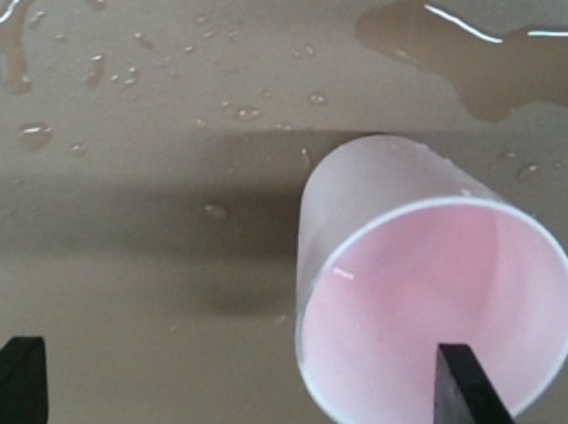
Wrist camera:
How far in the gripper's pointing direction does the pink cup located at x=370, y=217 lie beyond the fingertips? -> 1.1 cm along the approach axis.
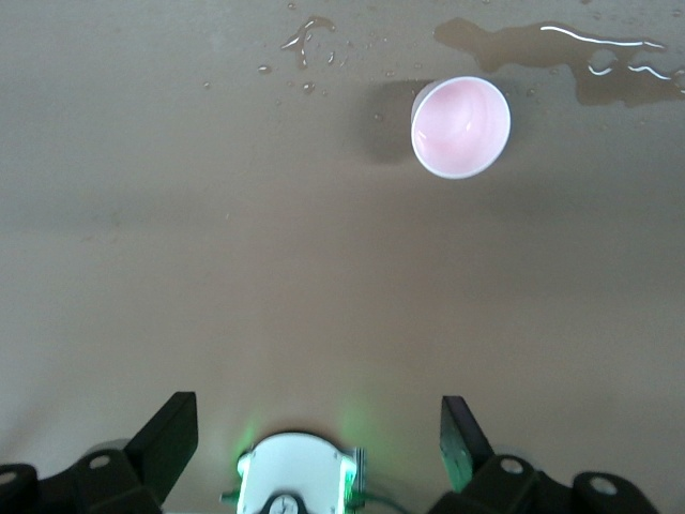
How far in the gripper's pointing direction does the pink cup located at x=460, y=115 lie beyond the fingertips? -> 23.7 cm along the approach axis.
